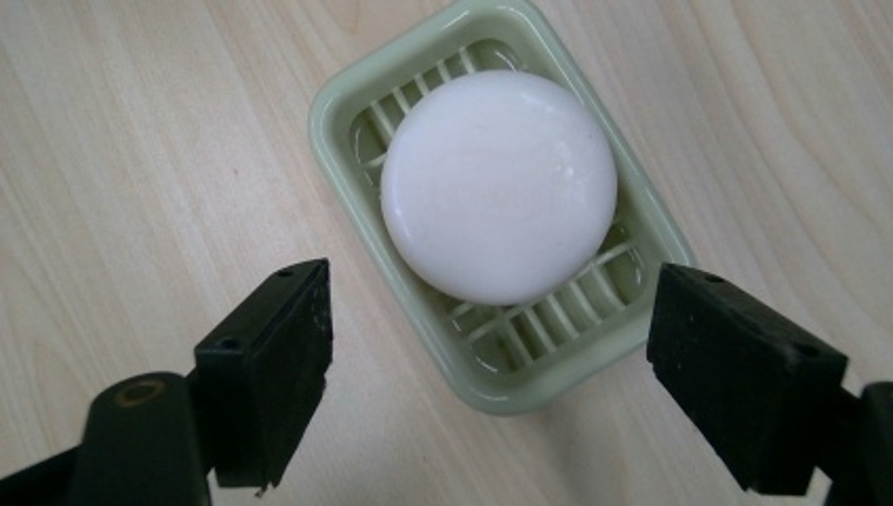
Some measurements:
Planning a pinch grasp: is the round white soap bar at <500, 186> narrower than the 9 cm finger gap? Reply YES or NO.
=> YES
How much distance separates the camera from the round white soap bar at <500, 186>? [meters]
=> 0.120 m, roughly.
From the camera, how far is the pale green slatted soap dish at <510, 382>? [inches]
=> About 5.7 in.
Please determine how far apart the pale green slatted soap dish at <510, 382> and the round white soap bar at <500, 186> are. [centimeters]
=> They're about 6.4 cm apart.
